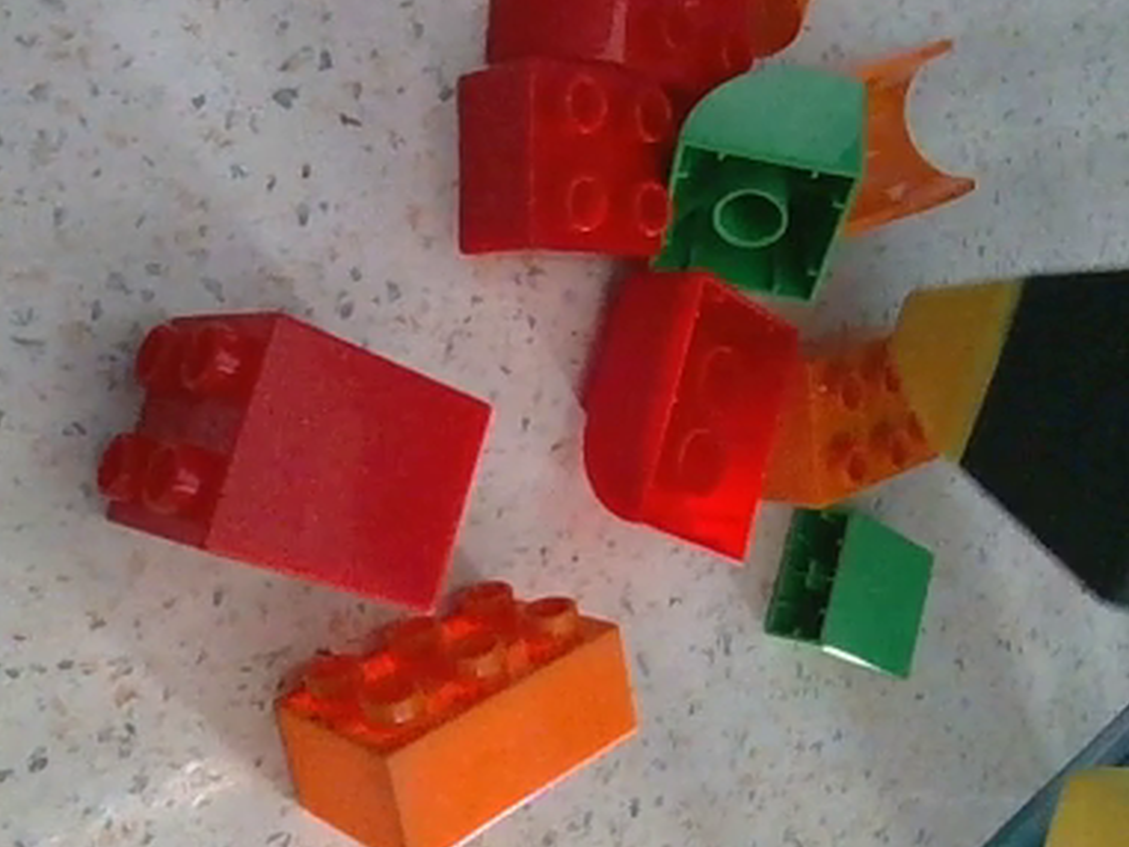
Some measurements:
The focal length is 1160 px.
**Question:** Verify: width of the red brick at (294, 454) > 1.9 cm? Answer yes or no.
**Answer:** Yes.

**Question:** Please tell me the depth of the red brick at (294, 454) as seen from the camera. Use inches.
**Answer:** About 5.8 in.

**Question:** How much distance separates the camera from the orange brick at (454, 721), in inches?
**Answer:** About 6.6 in.

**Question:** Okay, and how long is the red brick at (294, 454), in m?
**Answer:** About 0.048 m.

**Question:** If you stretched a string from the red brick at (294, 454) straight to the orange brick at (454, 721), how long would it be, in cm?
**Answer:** About 4.8 cm.

